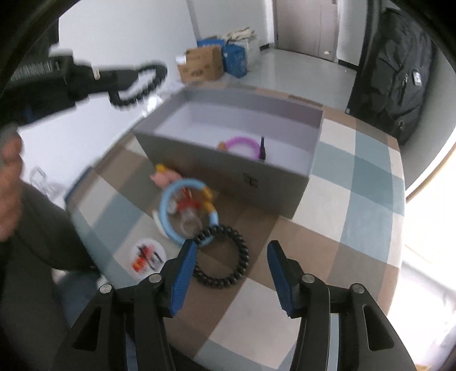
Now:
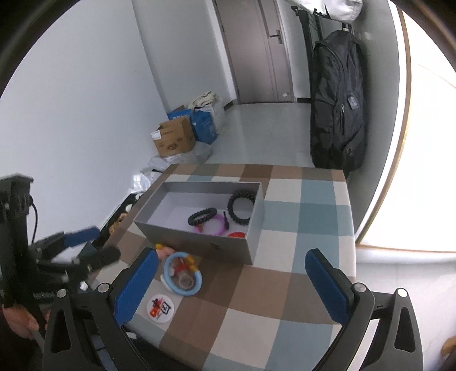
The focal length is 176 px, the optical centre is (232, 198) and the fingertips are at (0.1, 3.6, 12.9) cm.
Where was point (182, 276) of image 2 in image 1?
[186, 216]
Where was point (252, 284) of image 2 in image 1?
[287, 248]
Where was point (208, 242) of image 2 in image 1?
[240, 170]
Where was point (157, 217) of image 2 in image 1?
[168, 131]
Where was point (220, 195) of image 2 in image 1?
[260, 115]
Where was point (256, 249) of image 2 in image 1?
[300, 198]
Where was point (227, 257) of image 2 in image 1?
[258, 200]
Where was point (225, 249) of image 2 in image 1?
[263, 186]
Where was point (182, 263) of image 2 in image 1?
[190, 198]
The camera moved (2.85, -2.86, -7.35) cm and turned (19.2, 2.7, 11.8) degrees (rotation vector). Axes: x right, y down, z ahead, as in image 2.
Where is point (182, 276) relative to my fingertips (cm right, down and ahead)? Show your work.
Same point in image 1: (186, 216)
Lens distortion: too large to triangulate
Estimated depth: about 21.0 cm
Right of the camera: about -6.6 cm
Down from the camera: about 10.2 cm
From the fingertips = (right, down, depth) - fingertips = (-6.6, 10.2, 21.0) - (0.1, 3.6, 12.9) = (-6.7, 6.6, 8.1) cm
Would the fingertips close on that exact spot? no
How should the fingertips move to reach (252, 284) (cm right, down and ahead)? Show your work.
Same point in image 1: (287, 248)
Lens distortion: small
With the camera's turn undone = (287, 248) rotated by (-19.2, -2.7, -11.8) degrees = (303, 305)
Parallax in x = 303 - 252 = 51 px
Pixels from centre = 303 - 232 = 71 px
Depth = (focal length * move right - pixels from centre * move ahead) / parallax = (176 * 2.85 - 71 * (-7.35)) / 51 = (501.6 - (-521.85)) / 51 = 1023.45 / 51 = 20.1 cm
Right of the camera: about 2.5 cm
Down from the camera: about 10.8 cm
From the fingertips = (right, down, depth) - fingertips = (2.5, 10.8, 20.1) - (0.1, 3.6, 12.9) = (2.4, 7.2, 7.2) cm
Would the fingertips close on that exact spot? no
